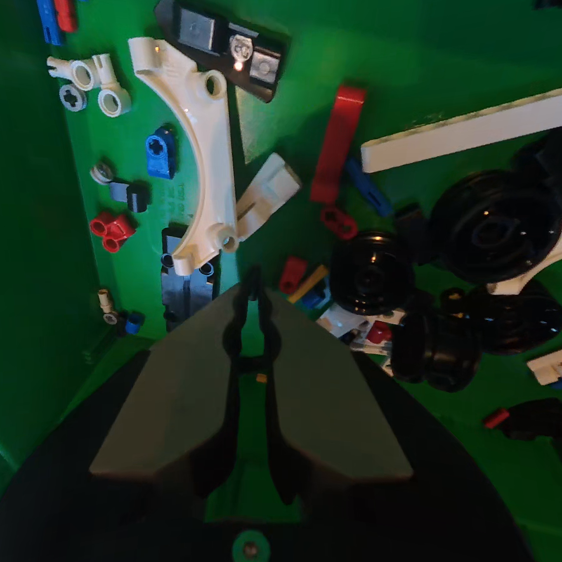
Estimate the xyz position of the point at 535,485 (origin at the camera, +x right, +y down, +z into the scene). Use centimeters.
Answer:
(13.2, 10.9, 17.4)

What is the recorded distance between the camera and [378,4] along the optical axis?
0.099m

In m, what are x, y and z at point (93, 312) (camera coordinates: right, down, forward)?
(-0.096, 0.017, 0.159)

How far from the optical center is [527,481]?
174 millimetres

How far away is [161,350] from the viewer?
0.091 m

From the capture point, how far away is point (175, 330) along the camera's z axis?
10.0 centimetres

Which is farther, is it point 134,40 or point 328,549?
point 134,40

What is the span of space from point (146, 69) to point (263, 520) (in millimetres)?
172

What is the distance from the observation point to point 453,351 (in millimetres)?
126

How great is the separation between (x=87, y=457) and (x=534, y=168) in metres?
0.143

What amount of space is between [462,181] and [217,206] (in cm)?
8.3

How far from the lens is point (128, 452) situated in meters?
0.062

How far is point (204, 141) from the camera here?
11.5 centimetres

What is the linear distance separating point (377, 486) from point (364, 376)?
1.17 inches

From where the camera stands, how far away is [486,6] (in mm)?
98

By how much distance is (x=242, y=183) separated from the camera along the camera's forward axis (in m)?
0.128

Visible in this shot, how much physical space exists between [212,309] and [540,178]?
0.110 meters

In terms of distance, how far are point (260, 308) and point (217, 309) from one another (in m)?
0.020

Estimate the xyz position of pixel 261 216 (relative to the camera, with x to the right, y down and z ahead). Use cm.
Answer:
(-0.8, -2.3, 12.7)
